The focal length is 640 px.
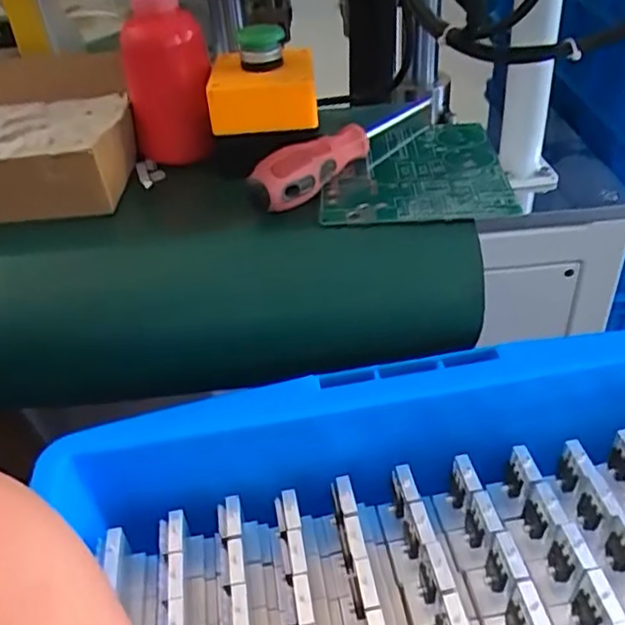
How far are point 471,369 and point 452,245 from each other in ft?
0.25

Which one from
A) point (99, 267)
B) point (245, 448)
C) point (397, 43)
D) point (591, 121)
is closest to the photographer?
point (245, 448)

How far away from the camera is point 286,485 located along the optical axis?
1.200ft

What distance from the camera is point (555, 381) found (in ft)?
1.21

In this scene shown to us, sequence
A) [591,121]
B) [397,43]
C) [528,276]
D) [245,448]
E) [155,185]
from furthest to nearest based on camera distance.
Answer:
[591,121], [528,276], [397,43], [155,185], [245,448]

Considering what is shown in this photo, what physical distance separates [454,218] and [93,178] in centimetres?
22.5

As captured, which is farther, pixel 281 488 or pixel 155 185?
pixel 155 185

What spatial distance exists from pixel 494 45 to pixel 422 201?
11.4 cm

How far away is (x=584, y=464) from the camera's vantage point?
14.15 inches

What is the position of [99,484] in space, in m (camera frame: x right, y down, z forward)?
(-0.117, 0.094, 0.353)

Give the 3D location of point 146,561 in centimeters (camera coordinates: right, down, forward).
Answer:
(-9.5, 14.2, 36.7)

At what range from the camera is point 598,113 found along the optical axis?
2.678 ft

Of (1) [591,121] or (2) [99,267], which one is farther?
(1) [591,121]

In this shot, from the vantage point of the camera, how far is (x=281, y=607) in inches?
13.51

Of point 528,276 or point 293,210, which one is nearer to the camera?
point 293,210

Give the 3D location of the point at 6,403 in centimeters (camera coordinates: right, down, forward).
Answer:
(-20.1, 6.0, 42.2)

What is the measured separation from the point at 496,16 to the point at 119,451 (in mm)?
336

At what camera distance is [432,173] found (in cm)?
43.6

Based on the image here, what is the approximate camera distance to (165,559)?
337 mm

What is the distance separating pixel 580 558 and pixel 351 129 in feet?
0.96

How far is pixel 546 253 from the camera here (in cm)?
60.5

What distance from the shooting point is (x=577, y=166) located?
66.8 centimetres

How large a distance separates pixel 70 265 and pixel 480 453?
0.911ft
